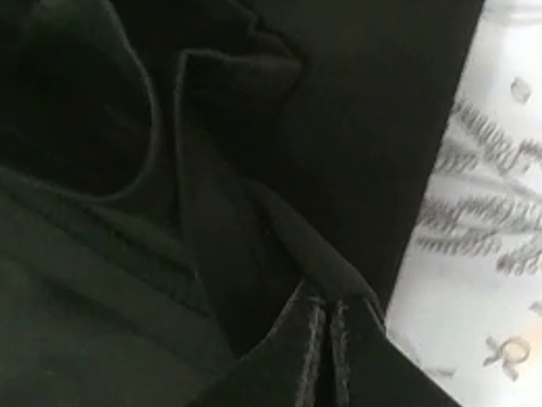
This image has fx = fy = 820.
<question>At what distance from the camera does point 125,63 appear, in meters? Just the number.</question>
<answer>0.172</answer>
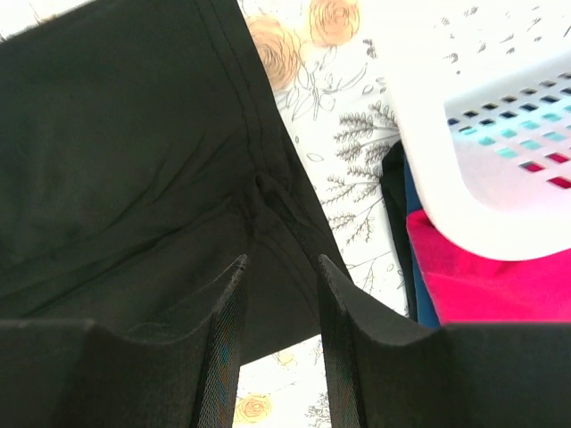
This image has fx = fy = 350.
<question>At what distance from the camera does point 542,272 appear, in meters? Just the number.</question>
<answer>0.148</answer>
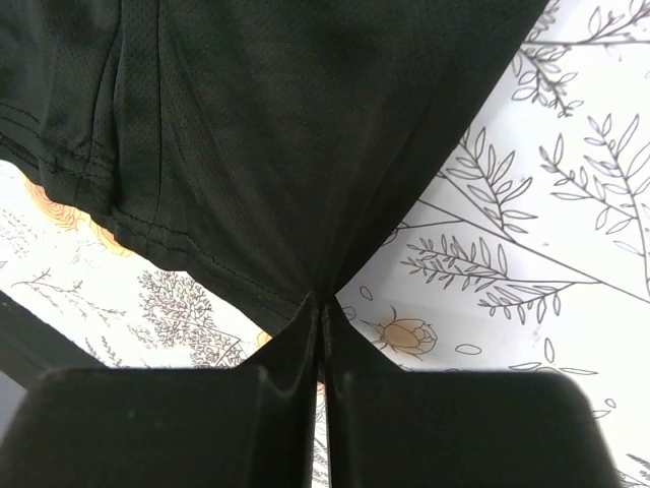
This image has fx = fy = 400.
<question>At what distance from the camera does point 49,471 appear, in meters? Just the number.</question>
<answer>0.030</answer>
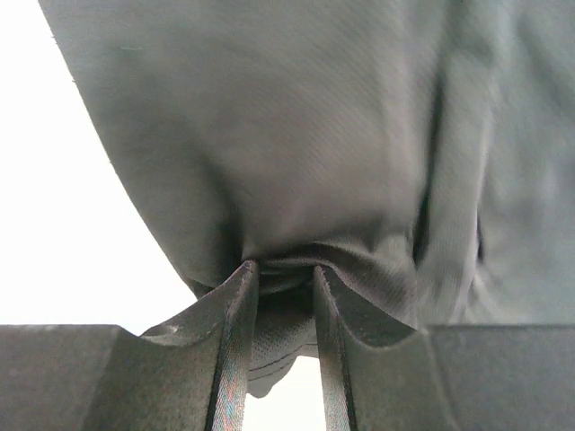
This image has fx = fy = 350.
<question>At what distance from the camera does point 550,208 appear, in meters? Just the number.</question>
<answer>0.125</answer>
